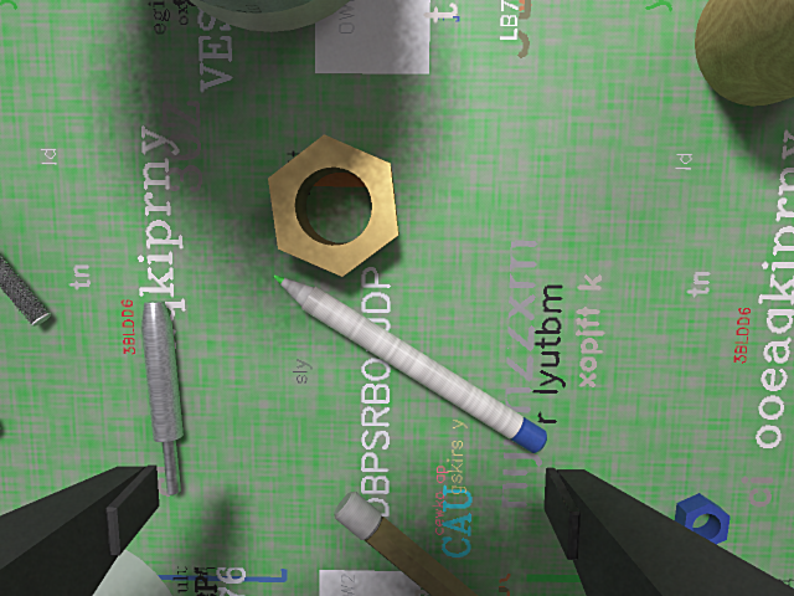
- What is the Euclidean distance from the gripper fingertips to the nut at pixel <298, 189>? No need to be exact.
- The gap is 0.08 m.
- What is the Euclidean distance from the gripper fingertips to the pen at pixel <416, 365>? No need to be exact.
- The gap is 0.05 m.
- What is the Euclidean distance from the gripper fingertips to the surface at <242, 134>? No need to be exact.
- The gap is 0.10 m.
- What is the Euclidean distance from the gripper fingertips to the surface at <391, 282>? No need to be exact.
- The gap is 0.07 m.
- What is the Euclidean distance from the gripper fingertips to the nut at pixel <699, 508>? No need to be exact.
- The gap is 0.11 m.
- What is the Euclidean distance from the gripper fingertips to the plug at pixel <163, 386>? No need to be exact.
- The gap is 0.08 m.
